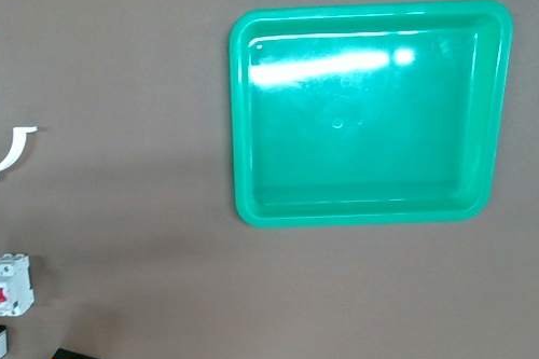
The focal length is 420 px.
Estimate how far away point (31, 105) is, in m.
0.538
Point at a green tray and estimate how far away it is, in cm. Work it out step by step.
Pixel: (365, 107)
Endpoints: (233, 120), (501, 108)
Apparent size = √((501 - 233)² + (120 - 108)²) = 268 px
Physical size ≈ 33.3 cm
Distance from the camera = focal length × physical size / apparent size = 420 × 33.3 / 268 = 52.2 cm
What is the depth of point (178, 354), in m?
0.642
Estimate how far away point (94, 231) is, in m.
0.587
